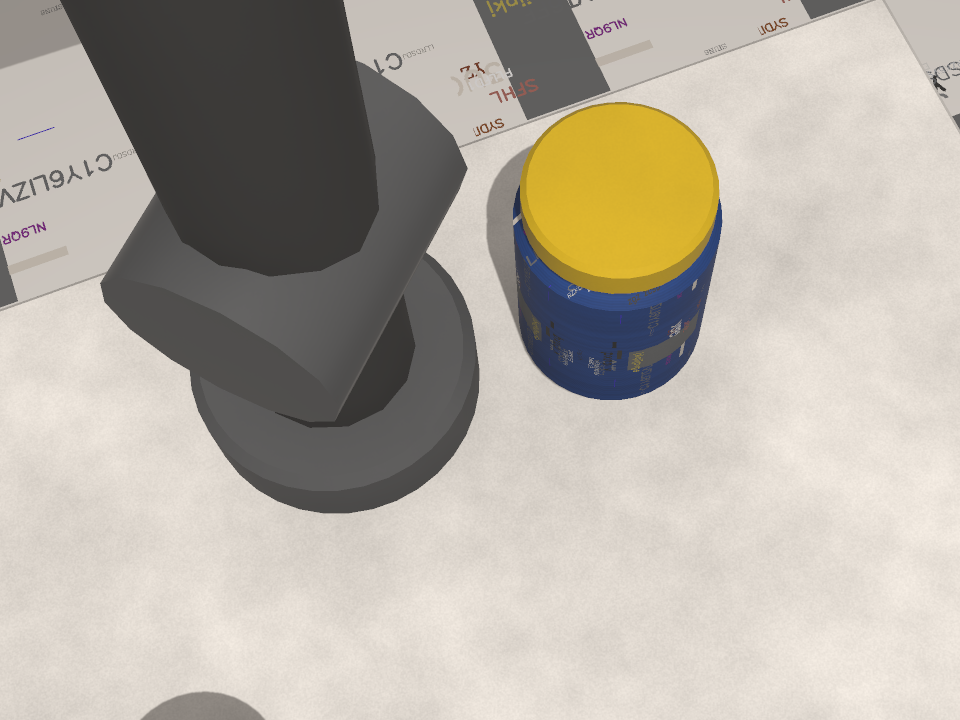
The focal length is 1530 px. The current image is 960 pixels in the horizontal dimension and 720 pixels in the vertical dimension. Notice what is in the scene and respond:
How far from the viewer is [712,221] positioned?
0.46 metres

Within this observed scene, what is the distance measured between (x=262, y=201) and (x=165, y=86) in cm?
5.3

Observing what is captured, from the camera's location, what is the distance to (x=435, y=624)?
52.0 centimetres

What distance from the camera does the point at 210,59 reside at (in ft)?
1.00

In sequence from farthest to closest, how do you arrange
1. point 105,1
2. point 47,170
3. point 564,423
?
point 47,170
point 564,423
point 105,1

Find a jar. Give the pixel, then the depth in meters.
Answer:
[615, 248], 0.453 meters

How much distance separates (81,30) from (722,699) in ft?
1.02

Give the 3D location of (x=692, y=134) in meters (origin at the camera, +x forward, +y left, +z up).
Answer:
(0.467, -0.065, 0.069)

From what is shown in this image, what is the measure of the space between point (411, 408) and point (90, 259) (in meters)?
0.91

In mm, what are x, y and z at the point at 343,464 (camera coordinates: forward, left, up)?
(506, 45, -35)

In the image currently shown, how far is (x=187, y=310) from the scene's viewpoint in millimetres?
404

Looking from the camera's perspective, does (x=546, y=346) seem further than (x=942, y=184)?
No

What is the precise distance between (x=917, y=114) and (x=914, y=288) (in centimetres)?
7.3

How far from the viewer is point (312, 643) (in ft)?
1.71

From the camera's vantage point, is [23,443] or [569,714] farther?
[23,443]

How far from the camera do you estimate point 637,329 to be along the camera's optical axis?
0.48 metres

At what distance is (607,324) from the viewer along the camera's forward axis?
1.567 feet

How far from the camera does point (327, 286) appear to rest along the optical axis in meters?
0.41
